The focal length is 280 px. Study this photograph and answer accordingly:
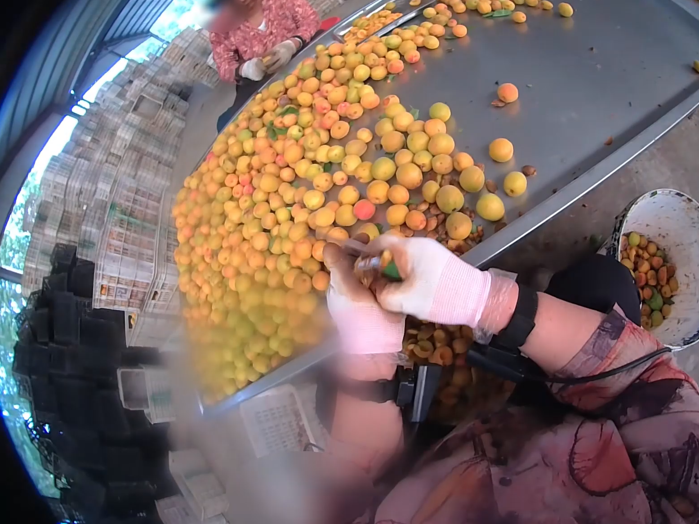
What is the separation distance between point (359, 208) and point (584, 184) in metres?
0.39

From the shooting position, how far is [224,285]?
0.70 metres

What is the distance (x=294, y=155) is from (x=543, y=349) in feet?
2.05

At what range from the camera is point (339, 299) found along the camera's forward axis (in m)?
0.28

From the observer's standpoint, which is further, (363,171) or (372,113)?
(372,113)

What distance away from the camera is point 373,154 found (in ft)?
1.87

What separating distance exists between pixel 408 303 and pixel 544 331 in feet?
0.43

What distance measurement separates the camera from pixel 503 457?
0.20 meters

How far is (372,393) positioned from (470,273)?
0.15m

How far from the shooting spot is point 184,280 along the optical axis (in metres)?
0.81

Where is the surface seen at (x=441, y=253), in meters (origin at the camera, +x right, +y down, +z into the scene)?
(0.086, -0.008, 0.249)

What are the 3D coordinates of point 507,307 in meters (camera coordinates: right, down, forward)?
(0.139, 0.041, 0.216)

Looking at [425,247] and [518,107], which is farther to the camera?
[518,107]

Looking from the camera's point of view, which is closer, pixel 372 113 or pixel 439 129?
pixel 439 129

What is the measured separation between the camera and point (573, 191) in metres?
0.29

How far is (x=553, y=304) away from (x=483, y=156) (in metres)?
0.33

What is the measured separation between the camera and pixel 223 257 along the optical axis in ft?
2.29

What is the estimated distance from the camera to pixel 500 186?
15.51 inches

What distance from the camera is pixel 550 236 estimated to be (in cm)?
62.3

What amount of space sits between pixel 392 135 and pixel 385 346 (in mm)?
415

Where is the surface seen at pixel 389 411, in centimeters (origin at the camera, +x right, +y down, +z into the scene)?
(3.9, 16.3, 26.8)
